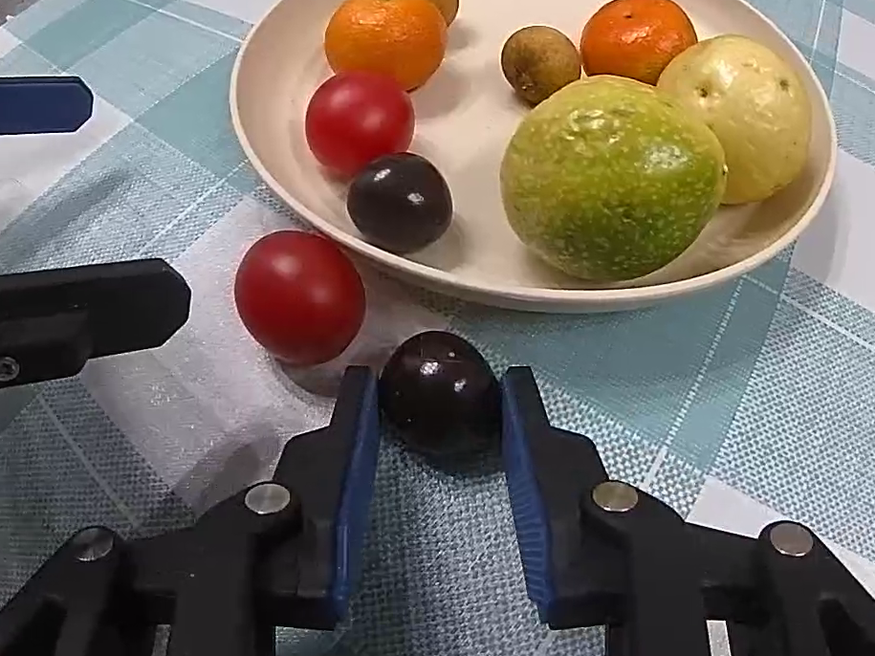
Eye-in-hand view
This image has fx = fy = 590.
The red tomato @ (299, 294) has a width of three centimetres.
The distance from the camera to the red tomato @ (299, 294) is twelve centimetres.
